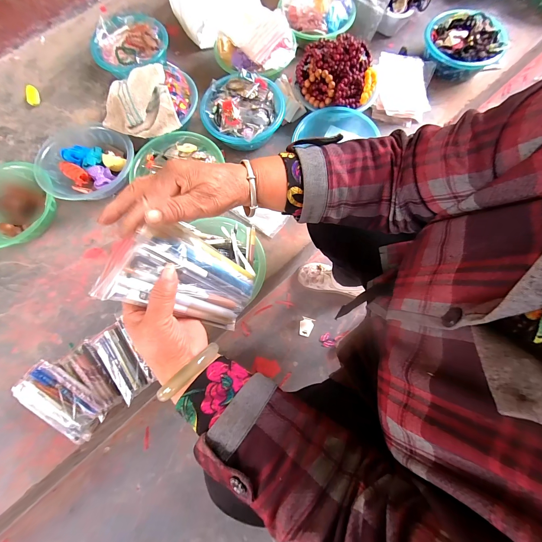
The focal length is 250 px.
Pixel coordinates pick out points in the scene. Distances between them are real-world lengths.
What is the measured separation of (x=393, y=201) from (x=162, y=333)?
299 millimetres

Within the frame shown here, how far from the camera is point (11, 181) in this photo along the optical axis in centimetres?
65.8

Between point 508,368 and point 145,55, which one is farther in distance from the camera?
point 145,55

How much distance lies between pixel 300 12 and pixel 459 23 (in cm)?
47.2

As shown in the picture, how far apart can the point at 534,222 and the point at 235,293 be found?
10.66 inches

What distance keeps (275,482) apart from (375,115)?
892mm

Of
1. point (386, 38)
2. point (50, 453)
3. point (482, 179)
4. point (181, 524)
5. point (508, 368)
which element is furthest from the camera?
point (386, 38)

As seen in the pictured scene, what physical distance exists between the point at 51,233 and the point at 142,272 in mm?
650

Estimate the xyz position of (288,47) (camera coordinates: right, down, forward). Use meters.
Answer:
(0.049, -0.644, 0.719)

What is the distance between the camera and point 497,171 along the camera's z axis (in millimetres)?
205

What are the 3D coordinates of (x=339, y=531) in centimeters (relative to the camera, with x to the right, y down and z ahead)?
(5.6, 21.2, 20.3)

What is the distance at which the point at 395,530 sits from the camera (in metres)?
0.174

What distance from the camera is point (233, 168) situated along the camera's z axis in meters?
0.261

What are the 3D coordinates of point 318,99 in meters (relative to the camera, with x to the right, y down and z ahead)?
(0.126, -0.456, 0.663)

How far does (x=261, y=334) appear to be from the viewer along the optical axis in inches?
30.66

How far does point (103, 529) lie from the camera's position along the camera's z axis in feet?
2.157

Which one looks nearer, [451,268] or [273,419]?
[451,268]

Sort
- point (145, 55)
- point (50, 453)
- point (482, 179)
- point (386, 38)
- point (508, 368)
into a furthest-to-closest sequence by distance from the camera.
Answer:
point (386, 38), point (145, 55), point (50, 453), point (482, 179), point (508, 368)

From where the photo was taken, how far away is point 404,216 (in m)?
0.307

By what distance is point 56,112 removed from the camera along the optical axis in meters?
0.792

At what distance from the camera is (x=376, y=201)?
0.304m

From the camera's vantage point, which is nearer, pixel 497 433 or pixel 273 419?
pixel 497 433

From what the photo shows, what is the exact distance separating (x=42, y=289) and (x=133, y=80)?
58.3cm
